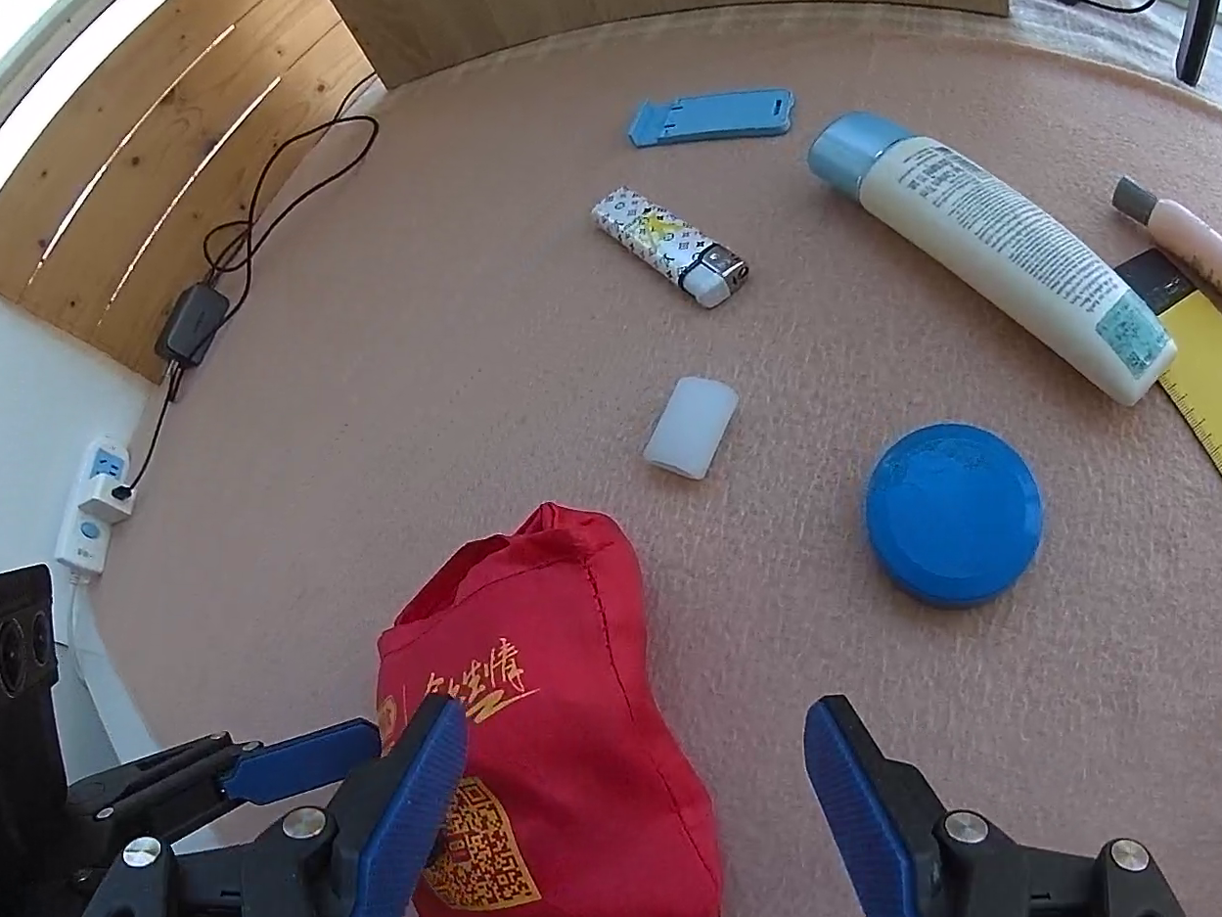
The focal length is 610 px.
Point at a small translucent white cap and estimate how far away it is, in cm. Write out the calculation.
Position in the image: (691, 428)
Edge pixels: (670, 471), (714, 380)
Span in pixels = sqrt((714 - 670)**2 + (471 - 380)**2) = 101 px
Actual span ~ 3.2 cm
Distance from the camera = focal length * actual span / span in pixels = 610 * 3.2 / 101 = 19.3 cm
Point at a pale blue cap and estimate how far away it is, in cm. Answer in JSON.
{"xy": [855, 155], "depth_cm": 16.8}
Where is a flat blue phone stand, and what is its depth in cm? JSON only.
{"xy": [712, 116], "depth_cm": 23.2}
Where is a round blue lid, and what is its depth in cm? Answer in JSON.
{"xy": [952, 514], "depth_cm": 14.0}
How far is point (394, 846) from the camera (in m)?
0.074
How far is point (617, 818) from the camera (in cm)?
13.5
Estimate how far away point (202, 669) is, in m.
0.271
